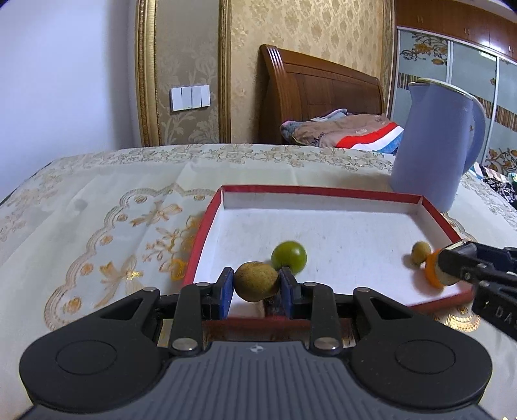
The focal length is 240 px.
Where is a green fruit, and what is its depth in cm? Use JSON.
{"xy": [290, 254], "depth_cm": 22.1}
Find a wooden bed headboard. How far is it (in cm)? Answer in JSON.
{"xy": [306, 86], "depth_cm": 122.2}
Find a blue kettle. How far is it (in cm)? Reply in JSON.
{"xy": [437, 151], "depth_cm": 32.2}
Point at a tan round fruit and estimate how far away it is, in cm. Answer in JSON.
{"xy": [420, 250], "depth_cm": 23.5}
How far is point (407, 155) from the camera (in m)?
0.37
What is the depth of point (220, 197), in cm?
30.8
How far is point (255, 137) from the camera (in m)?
1.23
